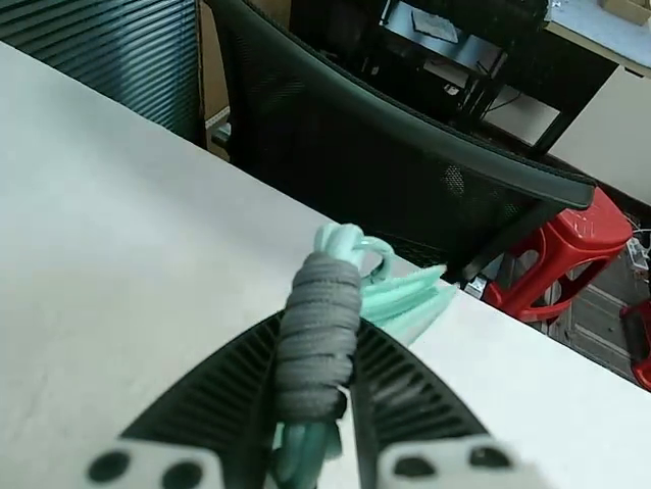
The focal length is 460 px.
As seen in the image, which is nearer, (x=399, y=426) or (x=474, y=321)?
(x=399, y=426)

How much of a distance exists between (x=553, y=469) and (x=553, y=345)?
0.14 meters

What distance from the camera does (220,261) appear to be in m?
0.46

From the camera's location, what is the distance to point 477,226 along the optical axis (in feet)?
1.96

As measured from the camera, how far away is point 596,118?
192.8 centimetres

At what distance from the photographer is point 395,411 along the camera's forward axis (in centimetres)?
9.2

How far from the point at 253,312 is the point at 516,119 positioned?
194.9cm

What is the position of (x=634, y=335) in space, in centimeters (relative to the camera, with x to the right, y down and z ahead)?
(108.7, 32.0, 159.4)

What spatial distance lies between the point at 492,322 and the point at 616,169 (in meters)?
1.91

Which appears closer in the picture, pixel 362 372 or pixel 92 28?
pixel 362 372

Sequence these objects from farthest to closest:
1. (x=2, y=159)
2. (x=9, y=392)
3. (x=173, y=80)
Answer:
(x=173, y=80) → (x=2, y=159) → (x=9, y=392)

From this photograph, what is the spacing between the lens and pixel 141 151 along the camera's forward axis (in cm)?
50.4

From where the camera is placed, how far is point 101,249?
438mm

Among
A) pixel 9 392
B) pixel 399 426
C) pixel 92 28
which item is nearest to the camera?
pixel 399 426

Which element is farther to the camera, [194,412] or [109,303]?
[109,303]

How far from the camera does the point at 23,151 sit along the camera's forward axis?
471 millimetres

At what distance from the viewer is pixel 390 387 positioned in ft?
0.33

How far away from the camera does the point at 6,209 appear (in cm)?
43.4

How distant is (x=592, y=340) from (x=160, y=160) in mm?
1545

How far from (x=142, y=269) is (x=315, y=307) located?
1.192 ft

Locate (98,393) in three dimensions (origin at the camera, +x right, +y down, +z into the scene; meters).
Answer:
(-0.179, 0.118, 0.370)

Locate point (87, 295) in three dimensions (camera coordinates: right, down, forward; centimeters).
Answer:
(-20.9, 4.5, 41.1)

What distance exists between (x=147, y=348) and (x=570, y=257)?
1.06 m
